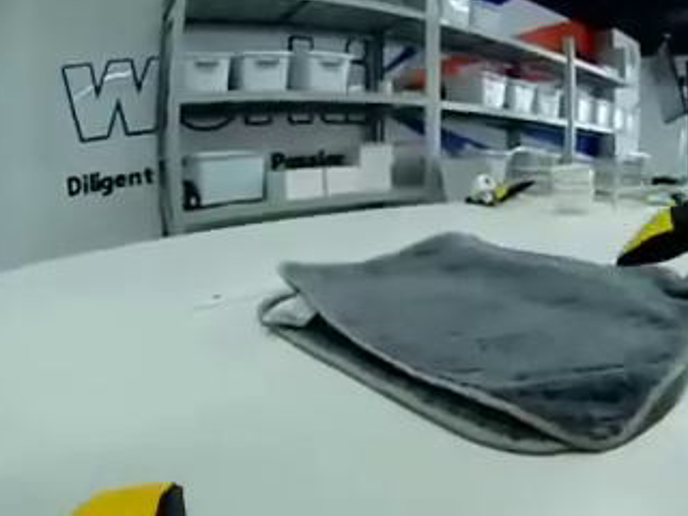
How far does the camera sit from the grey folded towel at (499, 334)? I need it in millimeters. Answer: Approximately 314 mm.
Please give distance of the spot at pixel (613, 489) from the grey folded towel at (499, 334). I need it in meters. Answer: Best guess: 0.171 m.
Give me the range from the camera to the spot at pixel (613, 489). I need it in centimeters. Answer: 14.9 cm or so.
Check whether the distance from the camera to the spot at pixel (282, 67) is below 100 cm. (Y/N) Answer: N
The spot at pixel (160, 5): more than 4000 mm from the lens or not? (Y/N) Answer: N
